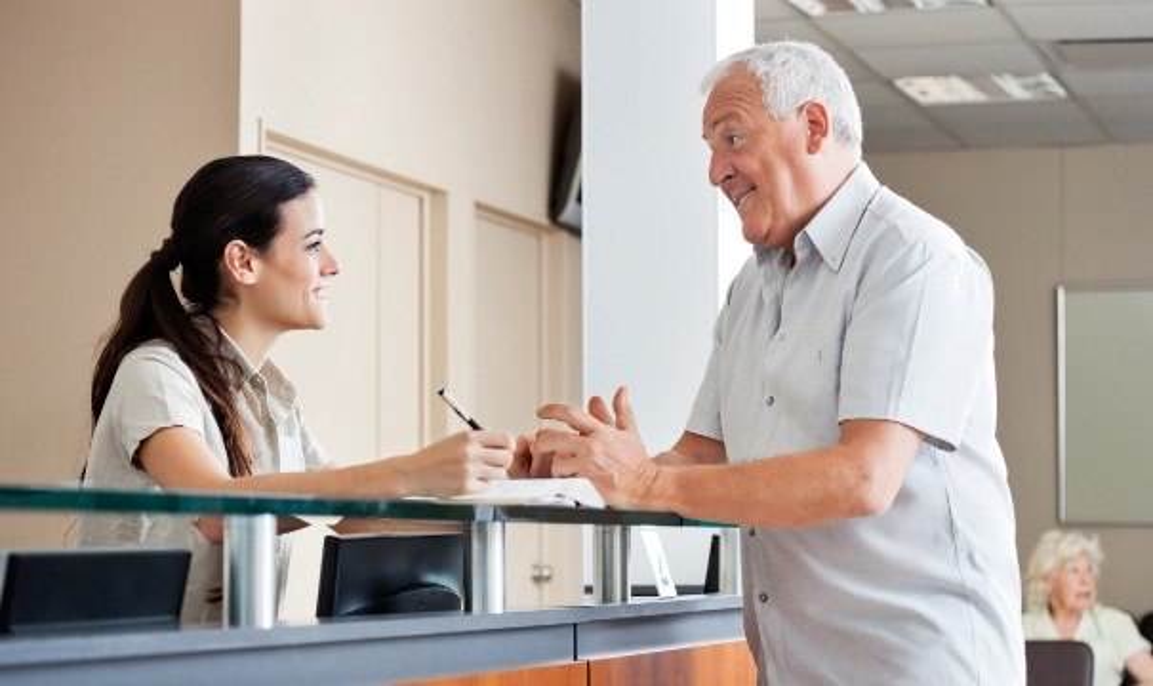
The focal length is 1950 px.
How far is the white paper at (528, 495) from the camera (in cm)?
257.6
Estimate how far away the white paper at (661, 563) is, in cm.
322.1
